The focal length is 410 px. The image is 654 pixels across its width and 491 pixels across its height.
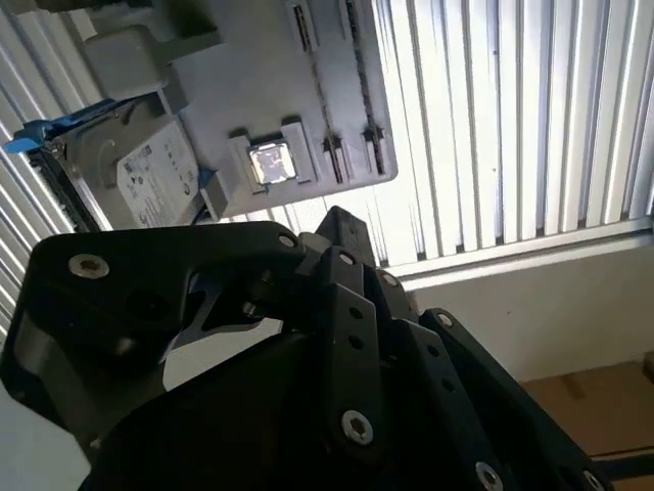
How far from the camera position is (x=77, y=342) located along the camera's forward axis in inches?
2.62

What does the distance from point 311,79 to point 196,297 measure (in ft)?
0.876

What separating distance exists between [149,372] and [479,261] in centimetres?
39.7

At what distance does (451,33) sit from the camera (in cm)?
30.8

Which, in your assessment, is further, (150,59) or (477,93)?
(477,93)

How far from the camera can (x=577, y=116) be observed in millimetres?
339

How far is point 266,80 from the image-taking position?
1.049 ft

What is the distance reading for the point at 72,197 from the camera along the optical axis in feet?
0.708

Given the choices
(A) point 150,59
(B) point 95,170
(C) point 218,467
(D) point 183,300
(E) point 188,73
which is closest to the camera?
(C) point 218,467

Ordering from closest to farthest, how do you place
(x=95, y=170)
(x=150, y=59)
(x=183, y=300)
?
(x=183, y=300)
(x=150, y=59)
(x=95, y=170)

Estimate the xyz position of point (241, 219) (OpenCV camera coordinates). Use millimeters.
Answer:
(-83, -25, 397)

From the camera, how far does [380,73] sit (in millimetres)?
315

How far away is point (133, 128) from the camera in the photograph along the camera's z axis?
26.7 cm

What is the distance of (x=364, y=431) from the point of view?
0.063 meters

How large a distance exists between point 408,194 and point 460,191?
4.9 centimetres

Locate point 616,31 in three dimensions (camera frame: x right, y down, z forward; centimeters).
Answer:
(22.2, -16.3, 30.5)

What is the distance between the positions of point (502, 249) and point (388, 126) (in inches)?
7.00

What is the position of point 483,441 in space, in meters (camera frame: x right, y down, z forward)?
(0.028, 0.035, 0.071)

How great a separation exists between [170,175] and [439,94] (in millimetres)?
225

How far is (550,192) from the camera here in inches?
14.81

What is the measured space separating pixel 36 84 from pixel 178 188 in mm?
156

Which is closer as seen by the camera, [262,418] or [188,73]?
[262,418]

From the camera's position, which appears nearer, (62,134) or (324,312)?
(324,312)
